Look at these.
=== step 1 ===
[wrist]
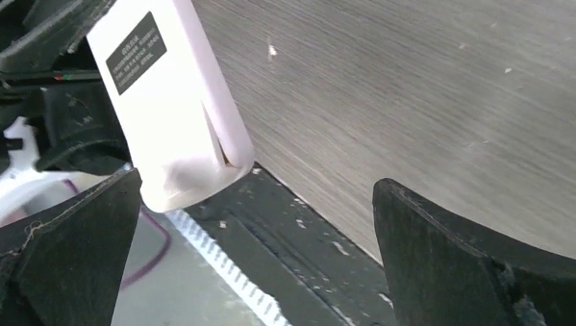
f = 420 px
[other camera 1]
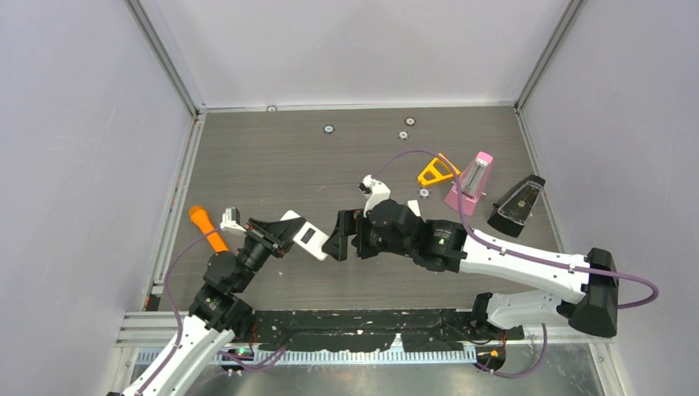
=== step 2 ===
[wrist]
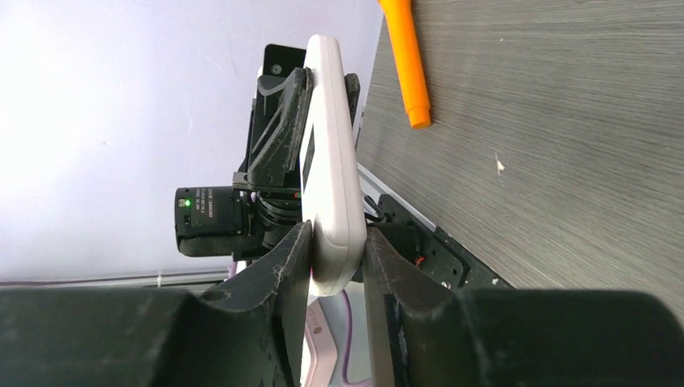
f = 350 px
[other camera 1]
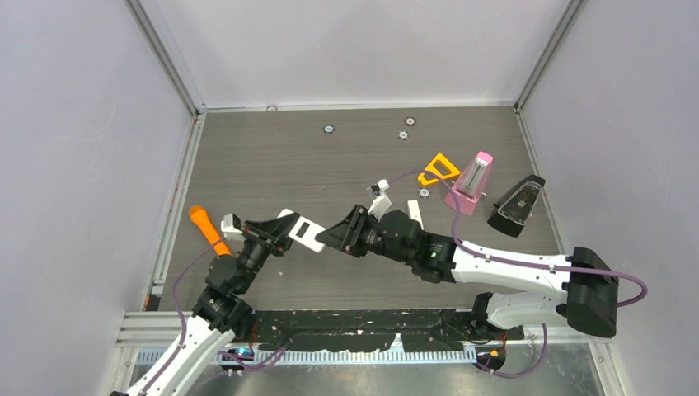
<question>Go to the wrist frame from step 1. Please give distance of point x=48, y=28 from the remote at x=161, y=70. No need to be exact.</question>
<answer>2 in</answer>
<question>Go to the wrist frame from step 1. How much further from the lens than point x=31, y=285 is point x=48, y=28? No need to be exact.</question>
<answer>3 in</answer>
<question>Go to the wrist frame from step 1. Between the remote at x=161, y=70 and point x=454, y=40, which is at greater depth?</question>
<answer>point x=454, y=40</answer>
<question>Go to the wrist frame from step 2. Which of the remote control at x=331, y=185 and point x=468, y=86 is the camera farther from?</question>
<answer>point x=468, y=86</answer>
